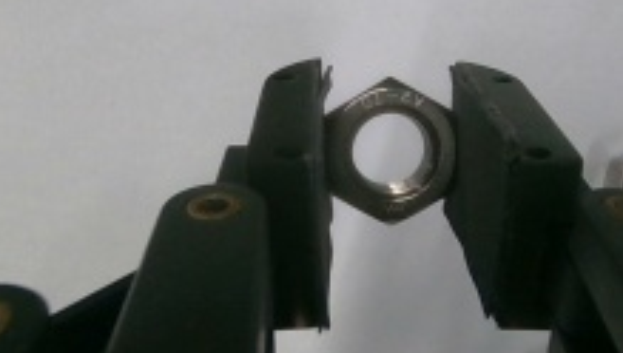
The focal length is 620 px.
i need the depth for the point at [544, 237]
84 mm

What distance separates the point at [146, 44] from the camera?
173 mm

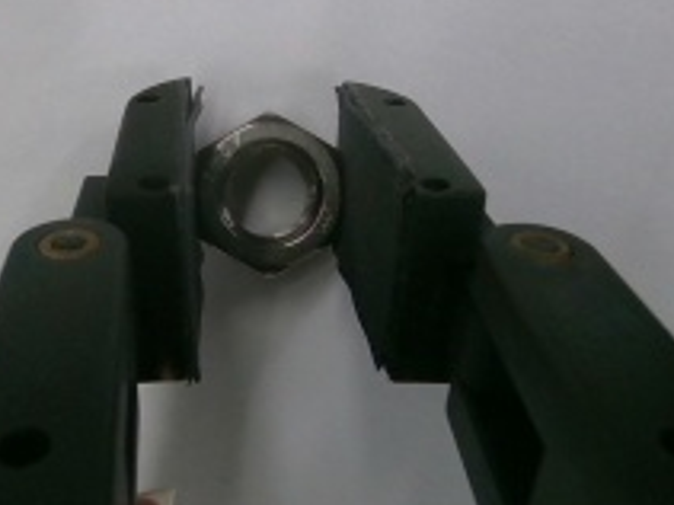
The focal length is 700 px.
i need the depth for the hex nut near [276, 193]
104 mm

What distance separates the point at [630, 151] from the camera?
120 mm

